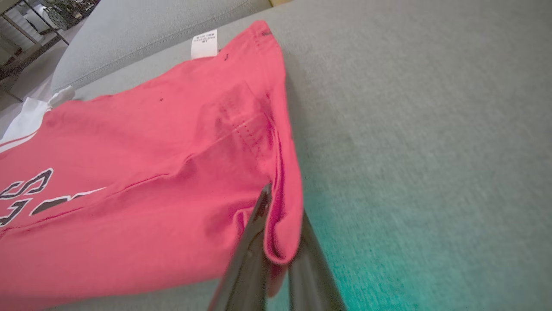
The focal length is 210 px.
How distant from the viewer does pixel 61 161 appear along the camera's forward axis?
187 mm

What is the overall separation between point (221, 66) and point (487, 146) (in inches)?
8.00

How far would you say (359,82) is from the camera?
0.523ft

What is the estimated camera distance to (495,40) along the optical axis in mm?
155

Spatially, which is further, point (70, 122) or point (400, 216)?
point (70, 122)

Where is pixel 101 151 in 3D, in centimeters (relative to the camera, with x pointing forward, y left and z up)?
(18.2, 15.2, 1.9)

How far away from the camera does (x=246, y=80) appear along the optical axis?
0.17 m

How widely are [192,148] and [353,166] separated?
10.7cm

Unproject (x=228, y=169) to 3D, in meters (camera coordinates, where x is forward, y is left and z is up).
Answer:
(0.132, 0.030, 0.002)

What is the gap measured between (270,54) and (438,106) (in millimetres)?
126

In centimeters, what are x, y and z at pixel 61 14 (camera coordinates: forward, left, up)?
(210.9, 230.4, 170.1)

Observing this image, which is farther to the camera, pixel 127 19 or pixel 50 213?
pixel 127 19

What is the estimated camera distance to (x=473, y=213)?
0.10 m

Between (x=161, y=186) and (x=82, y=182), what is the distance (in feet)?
0.28

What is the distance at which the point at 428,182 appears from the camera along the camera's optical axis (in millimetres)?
115

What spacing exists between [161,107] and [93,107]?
0.09 metres

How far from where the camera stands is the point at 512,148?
0.11 metres

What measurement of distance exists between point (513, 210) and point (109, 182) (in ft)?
0.83

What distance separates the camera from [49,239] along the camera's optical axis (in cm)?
13.9

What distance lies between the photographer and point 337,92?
0.16 metres

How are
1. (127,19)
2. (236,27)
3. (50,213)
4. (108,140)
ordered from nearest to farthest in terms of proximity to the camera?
(50,213), (108,140), (236,27), (127,19)

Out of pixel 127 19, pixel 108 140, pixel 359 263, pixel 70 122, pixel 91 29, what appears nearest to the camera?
pixel 359 263

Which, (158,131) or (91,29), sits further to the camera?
(91,29)
